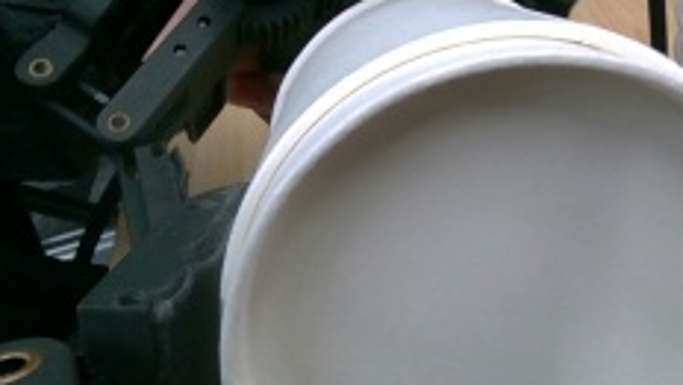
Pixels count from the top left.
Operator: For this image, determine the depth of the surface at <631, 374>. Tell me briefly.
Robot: It's about 3 inches away.
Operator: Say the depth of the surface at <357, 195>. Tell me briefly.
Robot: 3 inches.
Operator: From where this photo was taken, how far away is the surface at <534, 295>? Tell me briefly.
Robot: I'd estimate 3 inches.
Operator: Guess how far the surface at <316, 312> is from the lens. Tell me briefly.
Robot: It's roughly 3 inches from the lens.
